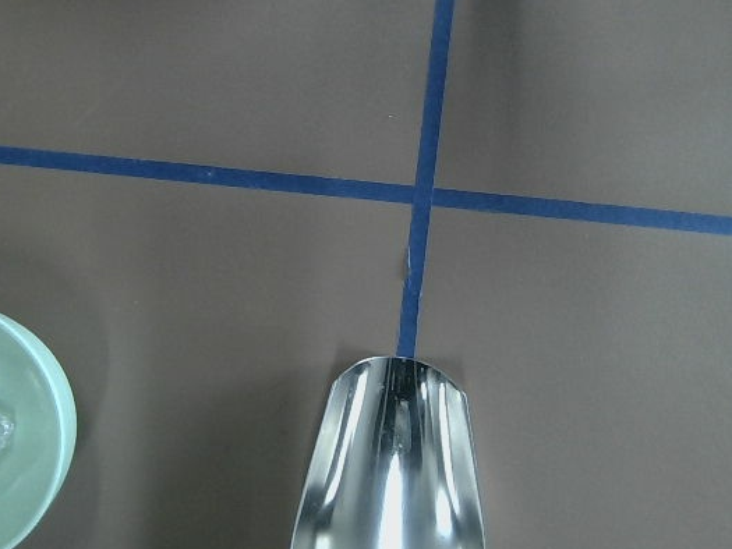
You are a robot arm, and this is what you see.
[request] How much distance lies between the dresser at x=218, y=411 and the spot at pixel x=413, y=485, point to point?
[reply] This image doesn't seem to have a dresser in it.
